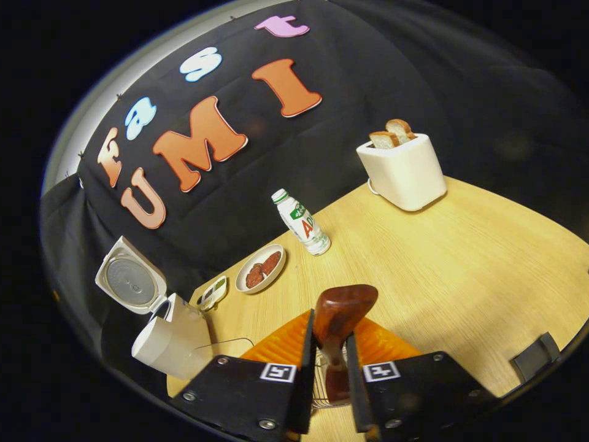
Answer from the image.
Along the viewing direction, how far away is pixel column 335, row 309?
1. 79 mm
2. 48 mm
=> 1. 79 mm
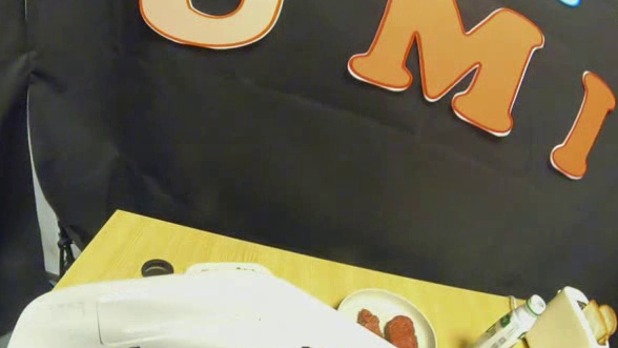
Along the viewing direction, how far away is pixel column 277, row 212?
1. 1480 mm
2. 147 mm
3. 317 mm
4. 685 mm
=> 4. 685 mm
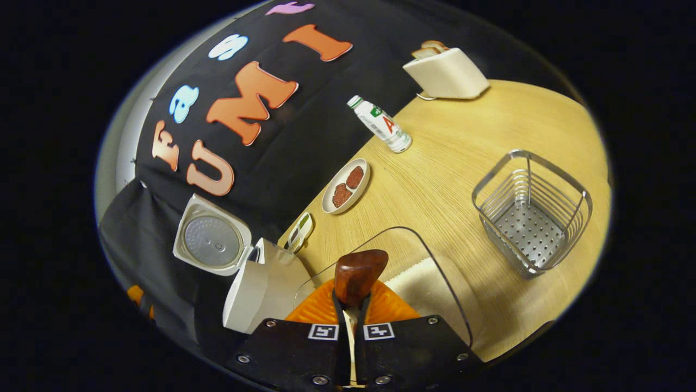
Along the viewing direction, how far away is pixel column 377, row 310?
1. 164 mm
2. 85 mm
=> 2. 85 mm
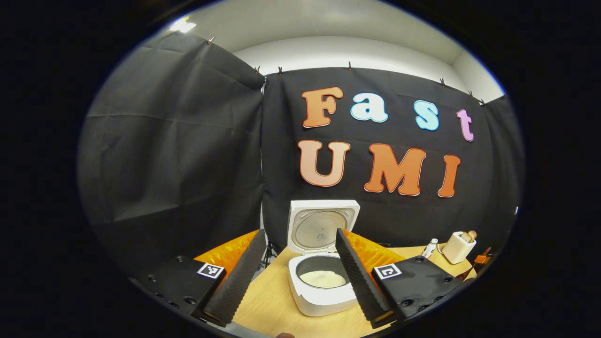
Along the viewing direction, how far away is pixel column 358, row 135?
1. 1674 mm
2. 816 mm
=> 2. 816 mm
